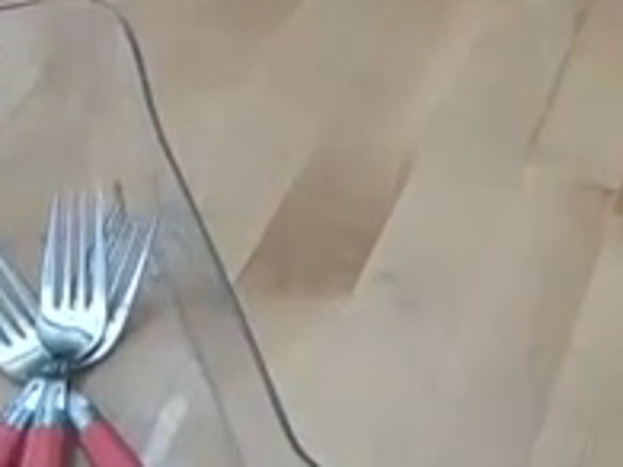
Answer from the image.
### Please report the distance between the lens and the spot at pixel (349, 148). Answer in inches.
Estimated at 19.4in.

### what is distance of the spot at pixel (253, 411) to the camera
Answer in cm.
Roughly 40.3cm from the viewpoint.

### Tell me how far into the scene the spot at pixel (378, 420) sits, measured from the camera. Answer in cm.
39.8cm or so.

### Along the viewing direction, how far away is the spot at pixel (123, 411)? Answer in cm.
It's about 40.5cm away.

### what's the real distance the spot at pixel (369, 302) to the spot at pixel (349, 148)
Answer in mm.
Somewhere around 89mm.

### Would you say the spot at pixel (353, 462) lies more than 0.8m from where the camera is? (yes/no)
No

